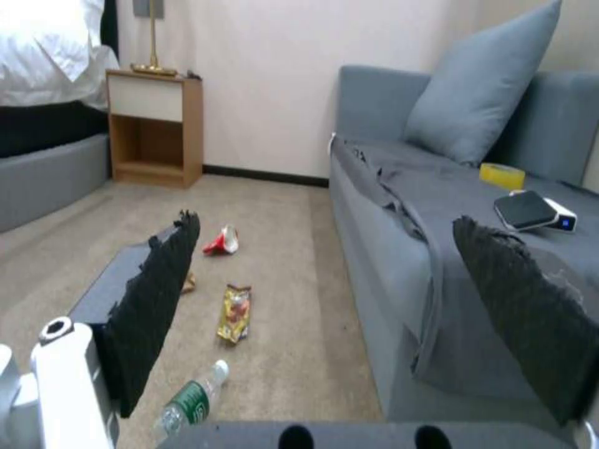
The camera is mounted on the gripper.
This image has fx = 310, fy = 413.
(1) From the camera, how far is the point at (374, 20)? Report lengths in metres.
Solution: Measured from the camera, the point at (374, 20) is 1.77 m away.
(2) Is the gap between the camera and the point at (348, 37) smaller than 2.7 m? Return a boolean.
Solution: true
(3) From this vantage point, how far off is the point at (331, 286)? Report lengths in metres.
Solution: Judging by eye, the point at (331, 286) is 1.03 m from the camera.
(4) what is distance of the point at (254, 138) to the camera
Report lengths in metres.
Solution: In this image, the depth of the point at (254, 138) is roughly 1.93 m.
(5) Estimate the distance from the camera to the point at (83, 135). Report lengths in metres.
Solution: Relative to the camera, the point at (83, 135) sits at a depth of 1.46 m.
